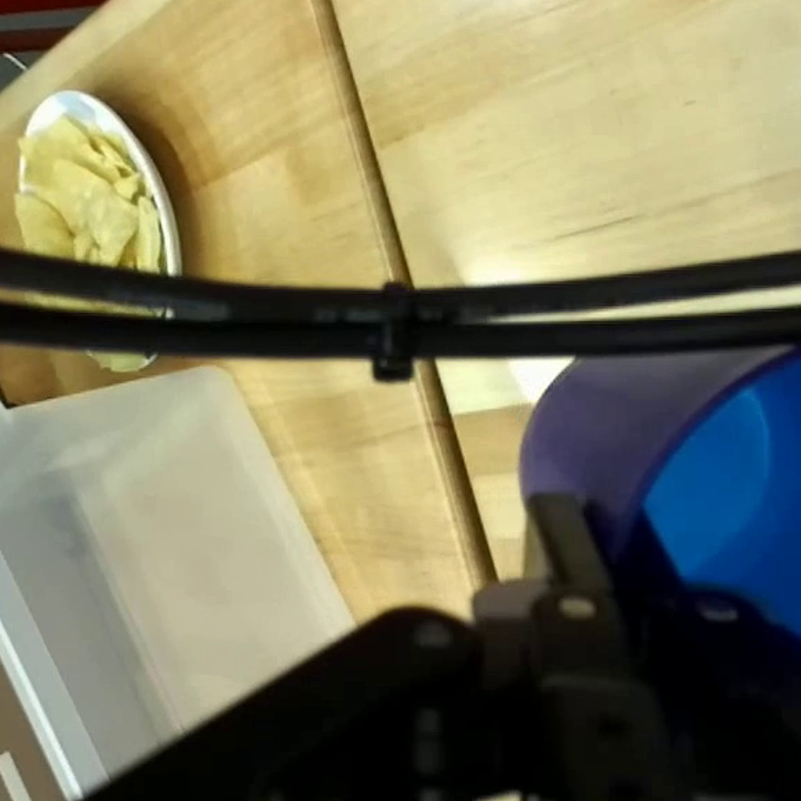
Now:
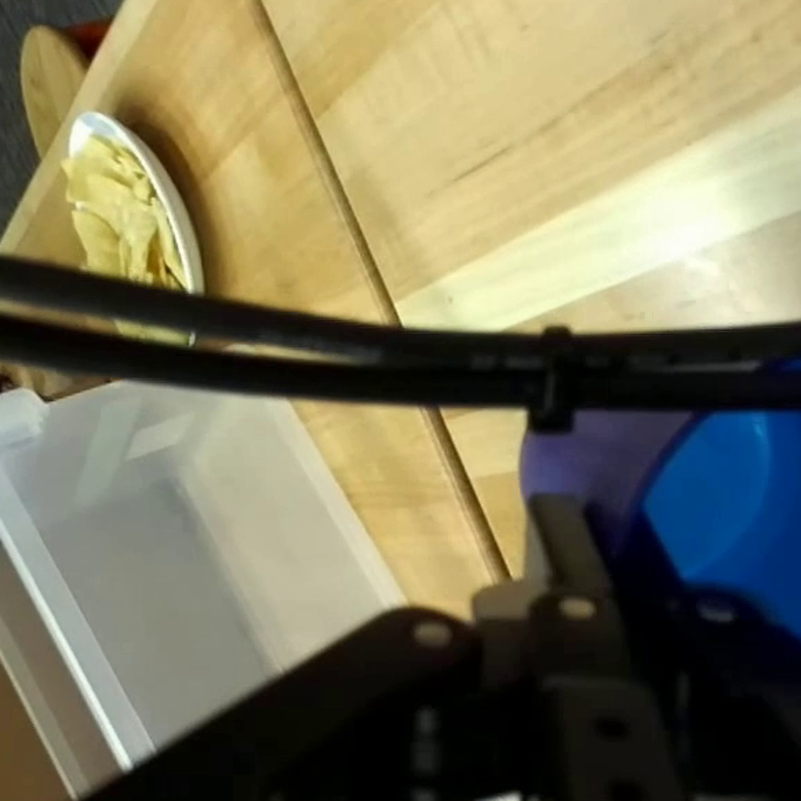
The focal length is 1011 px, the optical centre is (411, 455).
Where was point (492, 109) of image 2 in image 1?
[623, 176]
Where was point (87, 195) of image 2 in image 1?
[47, 181]
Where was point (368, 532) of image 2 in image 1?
[336, 581]
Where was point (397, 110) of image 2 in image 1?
[495, 157]
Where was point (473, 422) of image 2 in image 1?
[511, 484]
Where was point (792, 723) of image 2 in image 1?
on the gripper
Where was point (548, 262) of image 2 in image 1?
hidden
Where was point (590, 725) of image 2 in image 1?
on the gripper
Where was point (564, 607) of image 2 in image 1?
on the gripper
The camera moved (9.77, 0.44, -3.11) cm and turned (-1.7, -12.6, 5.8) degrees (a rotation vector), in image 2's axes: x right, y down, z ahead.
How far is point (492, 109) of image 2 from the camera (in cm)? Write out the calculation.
Same point in image 1: (623, 176)
Lens distortion: small
Without the rotation = (623, 176) rotated by (1.7, 12.6, -5.8) degrees = (839, 88)
Parallax in x = 839 - 492 = 347 px
Pixels from centre = 839 - 411 = 428 px
Depth = (focal length * move right - pixels from centre * move ahead) / parallax = (1011 * 9.77 - 428 * (-3.11)) / 347 = (9877.47 - (-1331.08)) / 347 = 11208.55 / 347 = 32.3 cm
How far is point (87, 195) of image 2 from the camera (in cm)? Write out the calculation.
Same point in image 1: (47, 181)
Lens distortion: small
Without the rotation = (47, 181) rotated by (1.7, 12.6, -5.8) degrees = (256, 190)
Parallax in x = 256 - 87 = 169 px
Pixels from centre = 256 - 411 = -155 px
Depth = (focal length * move right - pixels from centre * move ahead) / parallax = (1011 * 9.77 - (-155) * (-3.11)) / 169 = (9877.47 - 482.05) / 169 = 9395.42 / 169 = 55.6 cm
